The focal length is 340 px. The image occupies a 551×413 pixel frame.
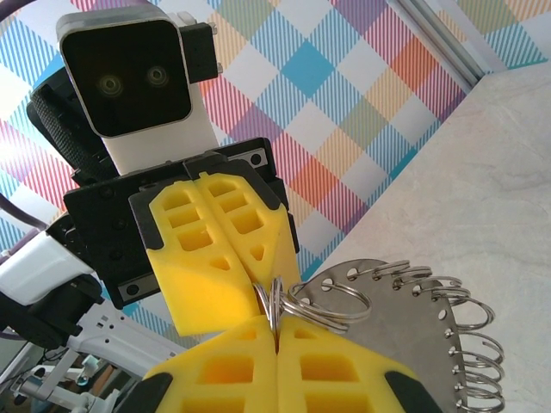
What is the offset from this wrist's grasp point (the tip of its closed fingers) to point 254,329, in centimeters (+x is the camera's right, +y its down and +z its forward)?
(-0.6, -0.5, -1.0)

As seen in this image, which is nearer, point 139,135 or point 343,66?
point 139,135

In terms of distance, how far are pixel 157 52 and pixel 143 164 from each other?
0.052 m

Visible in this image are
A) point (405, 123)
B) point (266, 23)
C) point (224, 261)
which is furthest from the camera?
point (405, 123)

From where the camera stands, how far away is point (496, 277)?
40.0 centimetres

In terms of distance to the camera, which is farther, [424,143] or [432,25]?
[424,143]

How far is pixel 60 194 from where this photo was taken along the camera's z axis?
709mm

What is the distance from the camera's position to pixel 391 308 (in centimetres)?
12.5

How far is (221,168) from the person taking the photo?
150mm

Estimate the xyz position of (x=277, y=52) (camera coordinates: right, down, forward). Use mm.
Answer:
(13, -326, 705)

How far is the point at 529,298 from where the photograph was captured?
1.163 ft

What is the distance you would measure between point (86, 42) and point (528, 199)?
20.15 inches

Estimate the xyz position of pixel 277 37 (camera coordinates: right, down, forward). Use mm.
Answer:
(13, -354, 699)

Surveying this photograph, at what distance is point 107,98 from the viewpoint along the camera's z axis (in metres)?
0.133

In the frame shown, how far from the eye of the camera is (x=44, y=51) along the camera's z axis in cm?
64.8

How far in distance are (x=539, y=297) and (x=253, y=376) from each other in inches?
15.99

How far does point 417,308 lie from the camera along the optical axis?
13.0cm

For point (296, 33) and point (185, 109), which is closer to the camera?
point (185, 109)

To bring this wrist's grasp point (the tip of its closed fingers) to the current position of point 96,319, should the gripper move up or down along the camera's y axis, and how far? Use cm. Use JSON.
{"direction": "down", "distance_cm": 11.2}

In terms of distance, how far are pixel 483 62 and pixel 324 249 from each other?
54.2cm

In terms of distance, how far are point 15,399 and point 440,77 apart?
1.257 metres

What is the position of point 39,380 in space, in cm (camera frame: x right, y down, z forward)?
(-56.0, 41.7, 80.8)

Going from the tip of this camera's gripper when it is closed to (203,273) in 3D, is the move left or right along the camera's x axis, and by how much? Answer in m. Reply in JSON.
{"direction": "left", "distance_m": 0.021}

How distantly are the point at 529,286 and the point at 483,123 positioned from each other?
364 millimetres

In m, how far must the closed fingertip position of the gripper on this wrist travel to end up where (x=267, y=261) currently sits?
0.022

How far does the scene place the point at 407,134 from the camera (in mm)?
792

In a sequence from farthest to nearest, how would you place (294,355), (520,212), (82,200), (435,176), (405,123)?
1. (405,123)
2. (435,176)
3. (520,212)
4. (82,200)
5. (294,355)
